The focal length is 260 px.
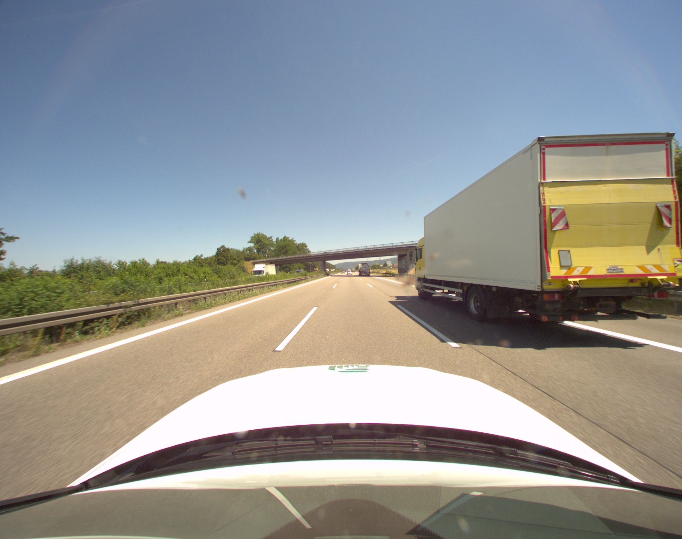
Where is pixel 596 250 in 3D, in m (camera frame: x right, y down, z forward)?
(3.83, -0.26, 3.90)

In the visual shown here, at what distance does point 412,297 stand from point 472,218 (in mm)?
7146

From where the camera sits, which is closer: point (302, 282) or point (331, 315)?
point (331, 315)

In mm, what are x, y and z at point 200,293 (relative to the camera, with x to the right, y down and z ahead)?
(-6281, 1092, 11032)

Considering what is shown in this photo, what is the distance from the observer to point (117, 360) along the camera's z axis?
452 centimetres

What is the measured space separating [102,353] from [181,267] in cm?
5138

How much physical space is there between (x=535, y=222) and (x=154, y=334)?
28.9ft

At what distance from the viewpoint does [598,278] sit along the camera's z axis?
3.84 m

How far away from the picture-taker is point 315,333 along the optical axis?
6.30 m

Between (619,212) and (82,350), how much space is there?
31.7ft

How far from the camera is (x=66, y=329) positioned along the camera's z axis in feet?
19.5

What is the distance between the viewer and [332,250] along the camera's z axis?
234 feet

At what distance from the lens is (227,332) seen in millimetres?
6498

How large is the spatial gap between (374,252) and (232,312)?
180 feet

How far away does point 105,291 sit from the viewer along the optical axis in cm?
810

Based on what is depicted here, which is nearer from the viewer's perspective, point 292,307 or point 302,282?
point 292,307

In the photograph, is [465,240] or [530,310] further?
[465,240]

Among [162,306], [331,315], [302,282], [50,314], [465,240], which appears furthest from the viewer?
[302,282]

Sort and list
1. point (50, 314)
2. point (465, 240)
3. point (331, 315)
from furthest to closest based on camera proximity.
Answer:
point (331, 315) → point (465, 240) → point (50, 314)

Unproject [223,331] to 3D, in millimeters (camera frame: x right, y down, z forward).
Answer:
(-3142, 1605, 6546)

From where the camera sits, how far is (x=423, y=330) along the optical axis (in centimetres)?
640

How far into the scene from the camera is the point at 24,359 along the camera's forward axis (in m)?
4.60

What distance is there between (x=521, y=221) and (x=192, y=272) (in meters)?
58.0
